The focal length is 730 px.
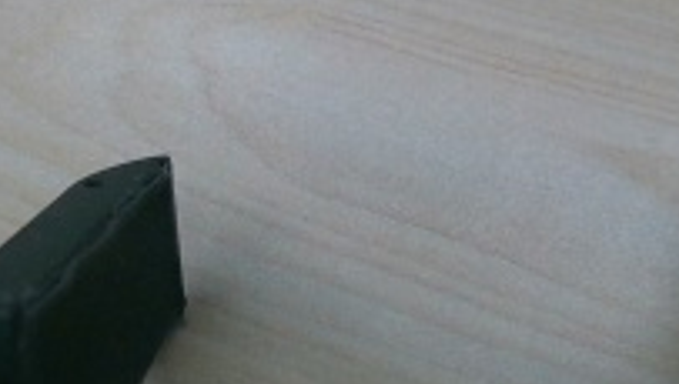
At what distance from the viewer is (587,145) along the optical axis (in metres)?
0.112

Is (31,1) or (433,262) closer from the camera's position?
(433,262)

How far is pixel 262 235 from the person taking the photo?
11.0 cm

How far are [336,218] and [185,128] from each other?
2.9 centimetres

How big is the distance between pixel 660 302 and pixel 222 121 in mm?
72

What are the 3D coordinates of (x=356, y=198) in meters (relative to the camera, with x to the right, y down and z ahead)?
(0.003, 0.001, 0.111)

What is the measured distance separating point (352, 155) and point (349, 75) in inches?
0.60

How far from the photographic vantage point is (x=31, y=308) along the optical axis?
0.061 metres

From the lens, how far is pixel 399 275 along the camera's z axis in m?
0.106

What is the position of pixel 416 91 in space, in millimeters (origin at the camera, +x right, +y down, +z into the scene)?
(13, -17, 118)

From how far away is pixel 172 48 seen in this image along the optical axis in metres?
0.126

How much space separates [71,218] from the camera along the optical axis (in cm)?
7.3

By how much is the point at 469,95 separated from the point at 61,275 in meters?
0.073

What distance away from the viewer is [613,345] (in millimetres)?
99

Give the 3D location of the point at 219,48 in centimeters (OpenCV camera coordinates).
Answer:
(-2.0, -2.5, 12.5)

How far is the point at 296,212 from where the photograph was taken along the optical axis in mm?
111

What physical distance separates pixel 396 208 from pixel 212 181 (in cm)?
2.9

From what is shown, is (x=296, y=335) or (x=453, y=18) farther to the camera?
(x=453, y=18)

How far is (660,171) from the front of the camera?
109mm

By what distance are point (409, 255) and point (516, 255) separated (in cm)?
1.6
